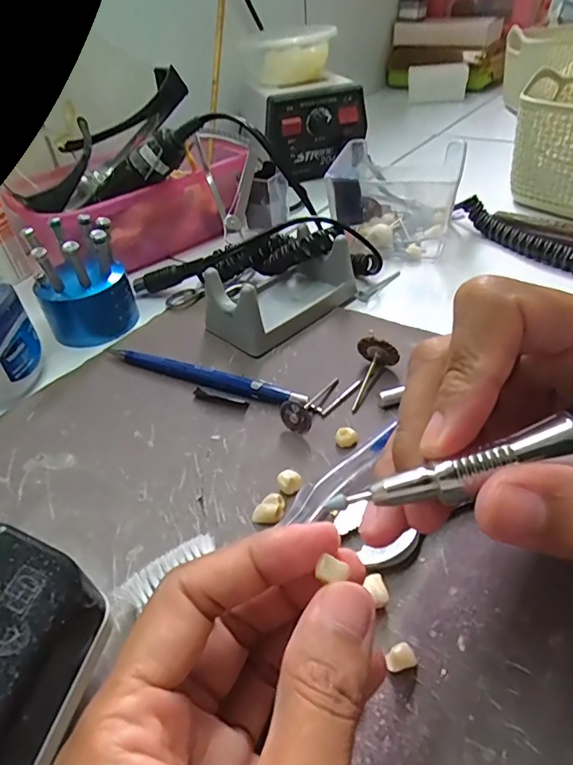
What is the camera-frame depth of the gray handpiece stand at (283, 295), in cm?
32.7
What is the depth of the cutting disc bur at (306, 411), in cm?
26.7
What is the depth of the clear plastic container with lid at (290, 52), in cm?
52.1
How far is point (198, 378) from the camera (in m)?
0.284
